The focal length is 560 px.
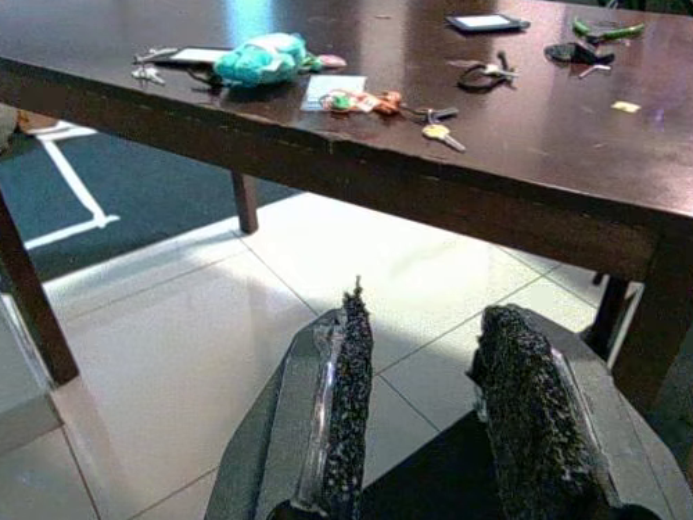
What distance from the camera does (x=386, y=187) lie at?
45.7 centimetres

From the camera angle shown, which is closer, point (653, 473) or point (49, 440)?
point (653, 473)

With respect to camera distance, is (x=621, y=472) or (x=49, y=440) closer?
(x=621, y=472)

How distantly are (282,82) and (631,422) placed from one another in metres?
0.535

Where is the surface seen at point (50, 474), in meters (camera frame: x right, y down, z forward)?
(-0.496, 0.361, 0.969)

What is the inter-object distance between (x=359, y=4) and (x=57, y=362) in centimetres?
84.3

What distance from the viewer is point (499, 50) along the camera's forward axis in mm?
664

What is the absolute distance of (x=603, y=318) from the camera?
1.067m

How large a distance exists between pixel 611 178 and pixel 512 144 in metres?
0.082

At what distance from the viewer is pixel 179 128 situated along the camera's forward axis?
1.794 ft

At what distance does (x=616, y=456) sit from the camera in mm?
66

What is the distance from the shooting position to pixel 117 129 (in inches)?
23.67

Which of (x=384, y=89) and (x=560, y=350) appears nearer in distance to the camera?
(x=560, y=350)

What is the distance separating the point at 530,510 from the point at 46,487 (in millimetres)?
1073

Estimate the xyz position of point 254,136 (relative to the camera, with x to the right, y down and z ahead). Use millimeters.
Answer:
(-81, -109, 499)

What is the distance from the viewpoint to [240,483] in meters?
0.070

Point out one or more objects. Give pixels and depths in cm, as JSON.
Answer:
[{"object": "charm keys", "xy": [390, 103], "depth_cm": 48.7}, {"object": "plush keys", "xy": [262, 60], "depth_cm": 52.0}]

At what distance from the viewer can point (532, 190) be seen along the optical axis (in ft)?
1.288
